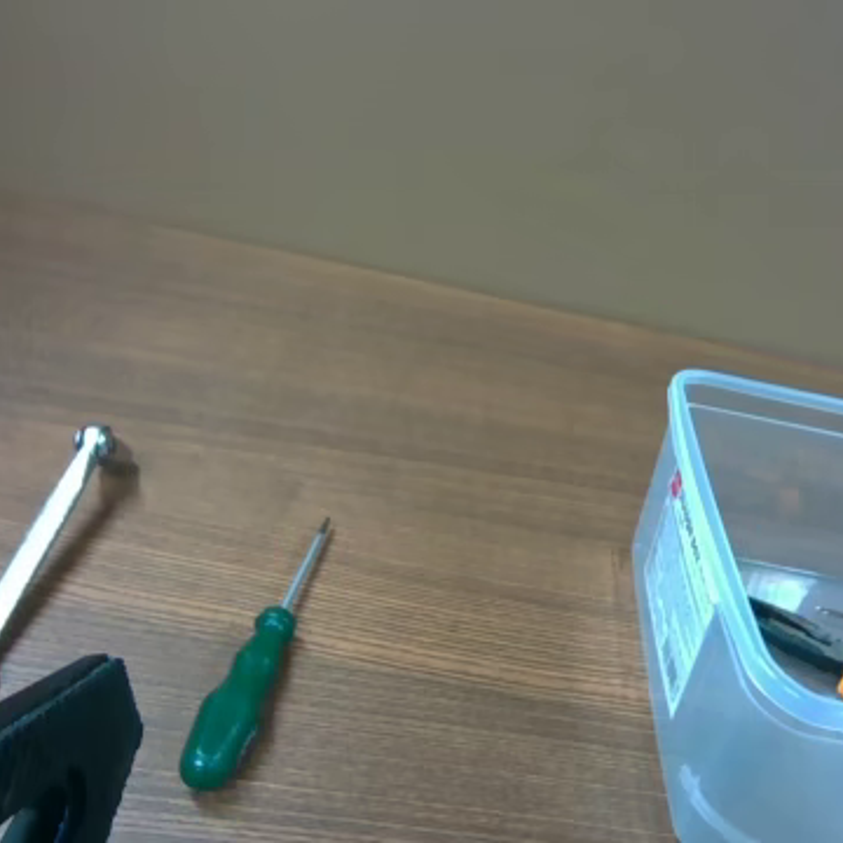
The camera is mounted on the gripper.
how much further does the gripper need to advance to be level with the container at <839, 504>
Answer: 245 mm
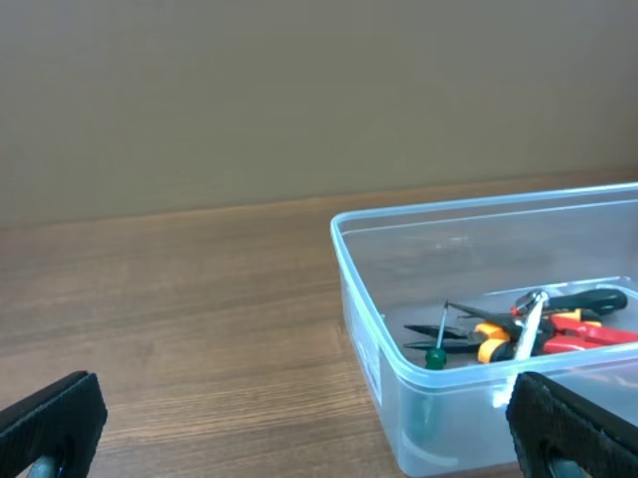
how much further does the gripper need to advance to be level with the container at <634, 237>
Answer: 289 mm
